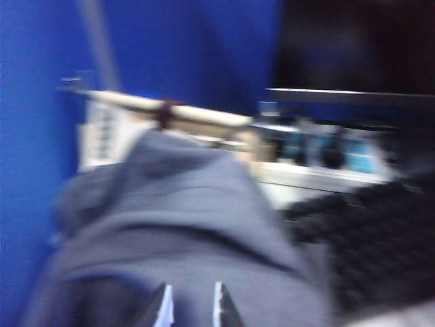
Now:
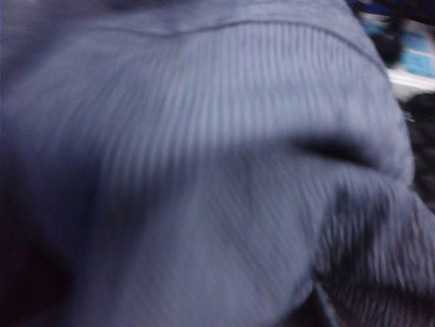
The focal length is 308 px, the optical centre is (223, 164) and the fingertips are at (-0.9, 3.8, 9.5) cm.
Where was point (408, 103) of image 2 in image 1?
[355, 193]
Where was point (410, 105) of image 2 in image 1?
[356, 195]
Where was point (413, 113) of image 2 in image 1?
[361, 200]
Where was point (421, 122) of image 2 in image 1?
[369, 204]
